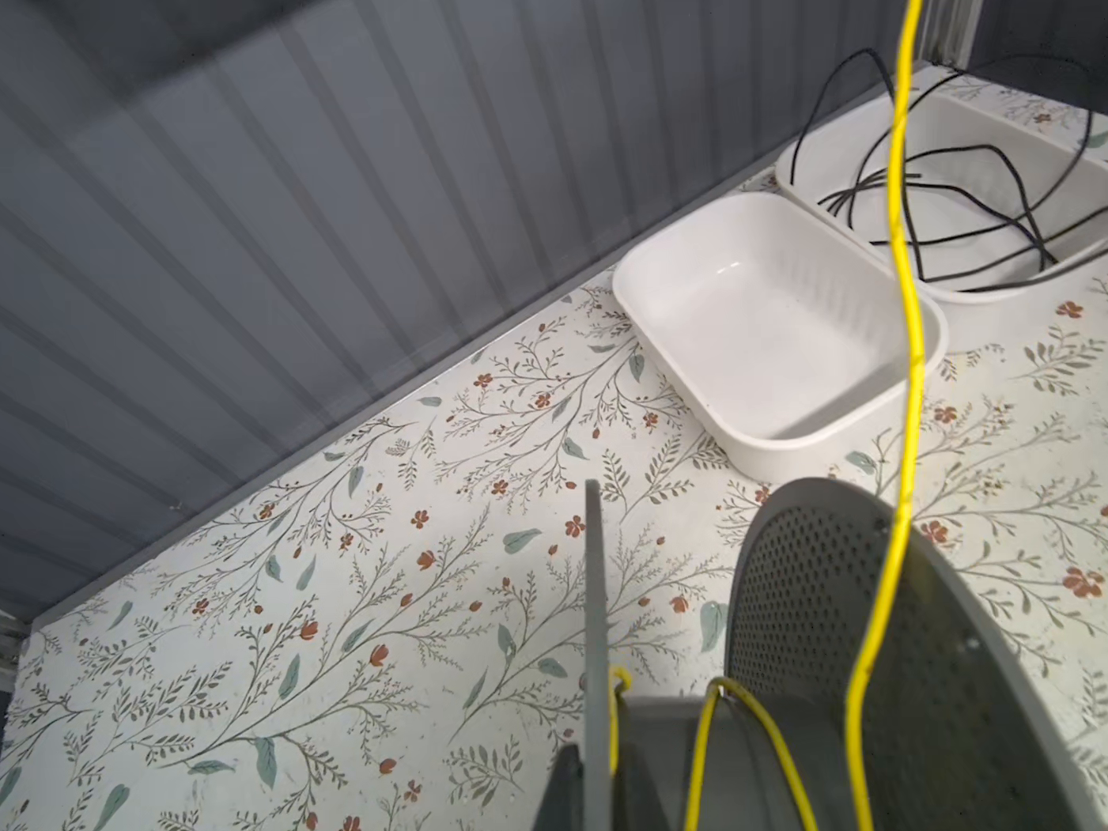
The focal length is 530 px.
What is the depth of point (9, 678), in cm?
52.1
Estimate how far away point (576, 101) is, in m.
0.495
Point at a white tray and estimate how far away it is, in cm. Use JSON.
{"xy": [783, 325], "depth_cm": 45.8}
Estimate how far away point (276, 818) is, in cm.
35.7
